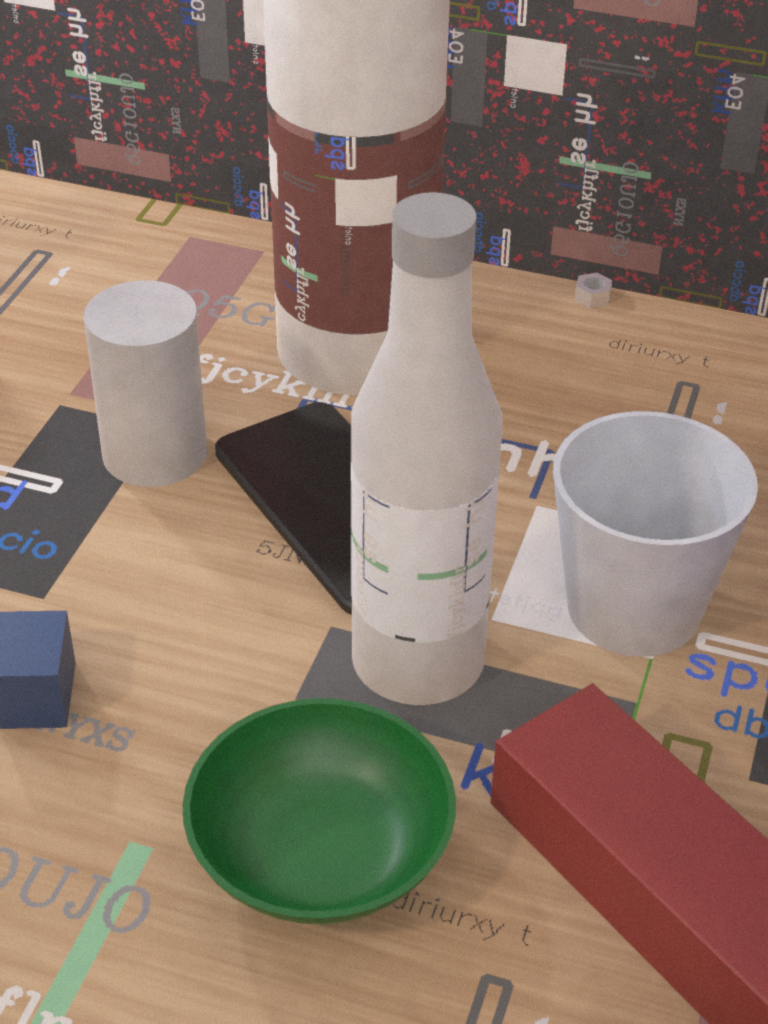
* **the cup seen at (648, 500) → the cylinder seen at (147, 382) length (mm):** 242
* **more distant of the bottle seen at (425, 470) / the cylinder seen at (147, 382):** cylinder
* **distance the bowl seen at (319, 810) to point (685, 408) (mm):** 328
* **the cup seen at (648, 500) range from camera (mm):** 775
